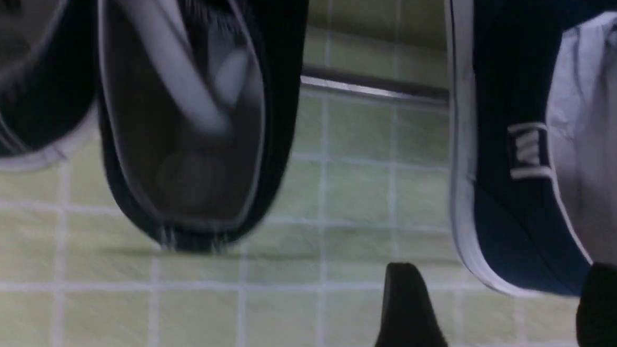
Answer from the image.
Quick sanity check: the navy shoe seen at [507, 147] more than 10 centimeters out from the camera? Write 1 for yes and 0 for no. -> 1
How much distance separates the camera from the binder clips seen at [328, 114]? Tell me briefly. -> This photo doesn't show any binder clips.
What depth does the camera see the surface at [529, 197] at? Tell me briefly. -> From where the picture was taken, the surface at [529, 197] is about 19.4 centimeters away.
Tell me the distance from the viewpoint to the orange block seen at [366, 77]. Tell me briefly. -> This image doesn't seem to have an orange block in it.
